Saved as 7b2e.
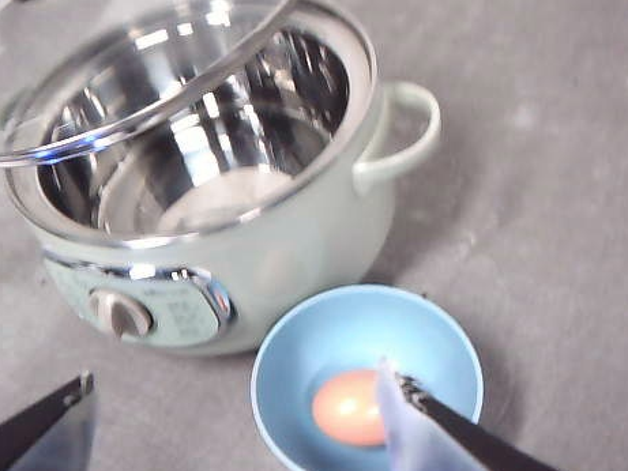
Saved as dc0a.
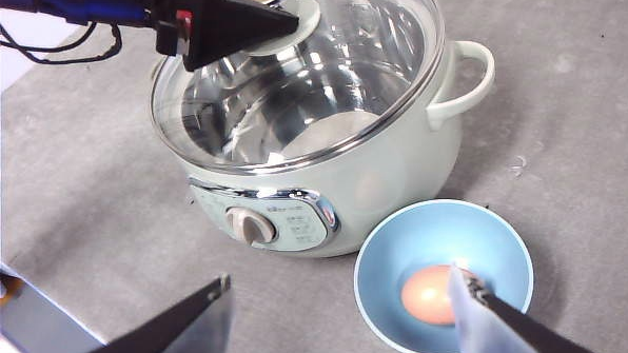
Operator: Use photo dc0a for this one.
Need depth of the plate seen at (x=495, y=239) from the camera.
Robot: 13.7 in
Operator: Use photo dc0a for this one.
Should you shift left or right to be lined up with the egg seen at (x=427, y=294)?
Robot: right
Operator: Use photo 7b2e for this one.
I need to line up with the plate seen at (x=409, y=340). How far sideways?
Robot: right: 3.9 in
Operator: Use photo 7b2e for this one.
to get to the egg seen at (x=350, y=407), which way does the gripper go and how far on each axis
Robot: right: 2.4 in; down: 4.7 in; forward: 6.8 in
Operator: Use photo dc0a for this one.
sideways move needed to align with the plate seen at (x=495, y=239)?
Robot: right: 4.4 in
